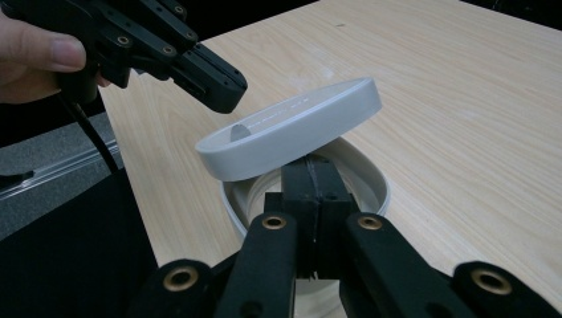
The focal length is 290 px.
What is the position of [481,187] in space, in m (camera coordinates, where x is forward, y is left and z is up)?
(0.249, -0.175, -0.025)

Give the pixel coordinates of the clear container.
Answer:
[361, 174]

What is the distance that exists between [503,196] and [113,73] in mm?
305

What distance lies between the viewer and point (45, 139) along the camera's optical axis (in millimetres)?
1260

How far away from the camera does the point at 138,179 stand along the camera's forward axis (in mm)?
288

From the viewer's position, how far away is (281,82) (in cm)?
37.9

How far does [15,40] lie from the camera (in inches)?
5.62

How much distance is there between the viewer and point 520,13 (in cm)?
156.0

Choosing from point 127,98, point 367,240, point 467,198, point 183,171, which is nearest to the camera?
point 367,240

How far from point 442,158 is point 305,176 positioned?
0.233 m

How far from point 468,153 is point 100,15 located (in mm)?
310

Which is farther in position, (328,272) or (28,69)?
(28,69)

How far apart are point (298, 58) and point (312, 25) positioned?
0.352 ft

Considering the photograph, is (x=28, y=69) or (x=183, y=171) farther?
(x=183, y=171)

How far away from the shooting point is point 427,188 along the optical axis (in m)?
0.253

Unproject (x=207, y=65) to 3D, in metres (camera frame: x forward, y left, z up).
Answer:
(0.167, 0.042, 0.054)

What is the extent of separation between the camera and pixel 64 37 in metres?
0.146

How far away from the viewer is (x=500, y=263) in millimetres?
206
